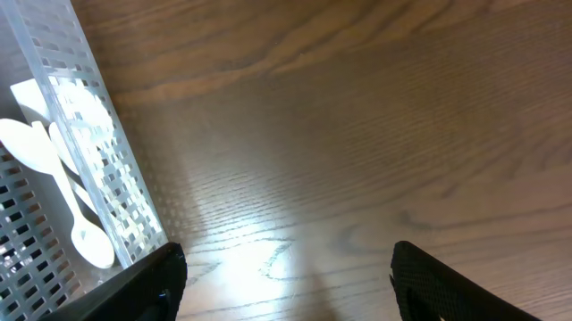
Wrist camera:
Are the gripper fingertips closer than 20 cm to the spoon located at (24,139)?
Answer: No.
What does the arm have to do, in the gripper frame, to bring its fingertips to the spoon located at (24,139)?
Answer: 24.4 cm left, 2.4 cm down, 17.9 cm forward.
